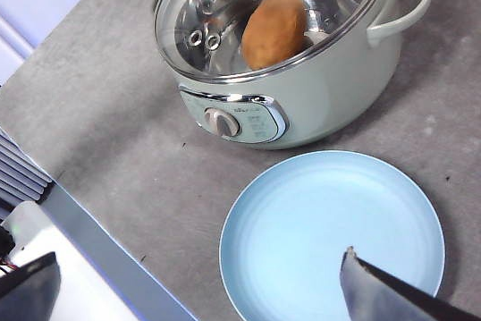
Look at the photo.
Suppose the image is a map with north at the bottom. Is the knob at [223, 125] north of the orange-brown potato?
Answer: Yes.
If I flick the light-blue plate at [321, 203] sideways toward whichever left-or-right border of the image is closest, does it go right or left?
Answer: Right.
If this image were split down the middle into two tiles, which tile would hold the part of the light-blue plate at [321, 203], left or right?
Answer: Right.
